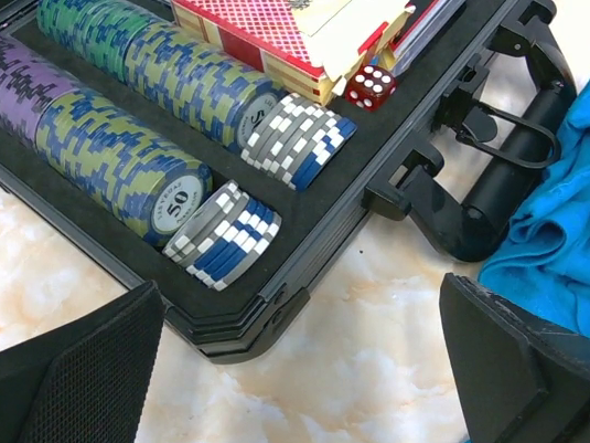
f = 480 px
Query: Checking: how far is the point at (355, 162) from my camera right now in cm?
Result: 20 centimeters
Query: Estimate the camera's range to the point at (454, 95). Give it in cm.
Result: 22 centimeters
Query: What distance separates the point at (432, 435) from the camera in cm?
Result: 19 centimeters
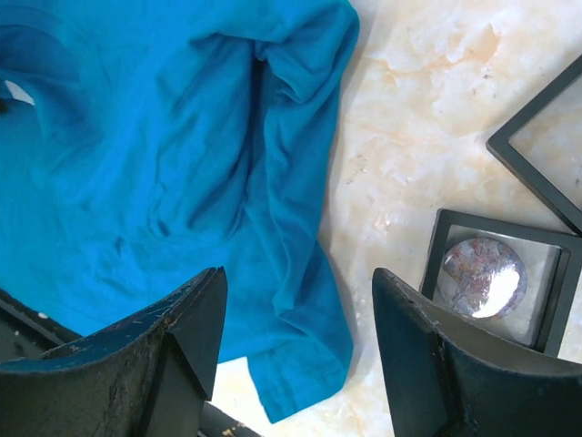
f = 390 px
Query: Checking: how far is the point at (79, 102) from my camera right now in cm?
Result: 31 centimeters
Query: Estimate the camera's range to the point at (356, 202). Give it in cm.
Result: 24 centimeters
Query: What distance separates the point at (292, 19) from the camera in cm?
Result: 21 centimeters
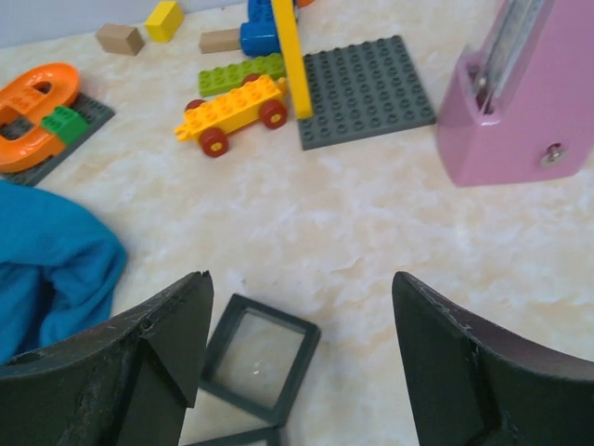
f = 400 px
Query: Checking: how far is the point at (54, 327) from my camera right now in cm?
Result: 30 centimeters
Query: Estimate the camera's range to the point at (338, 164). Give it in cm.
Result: 37 centimeters
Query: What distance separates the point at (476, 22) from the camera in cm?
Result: 44 centimeters
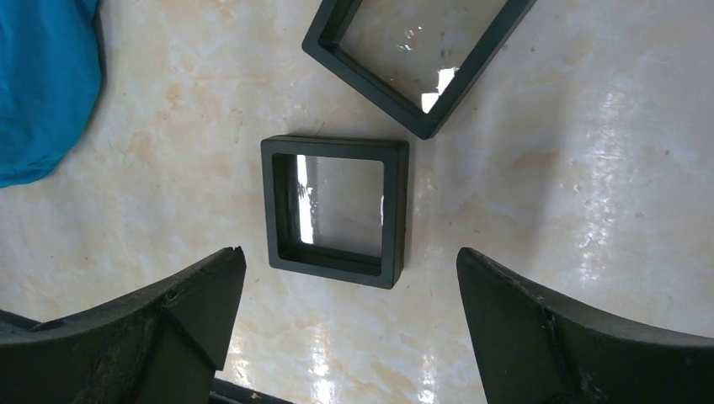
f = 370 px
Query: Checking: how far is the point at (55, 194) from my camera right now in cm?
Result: 29 centimeters
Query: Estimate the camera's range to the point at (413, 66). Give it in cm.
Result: 16 centimeters
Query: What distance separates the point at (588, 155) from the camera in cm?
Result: 15 centimeters
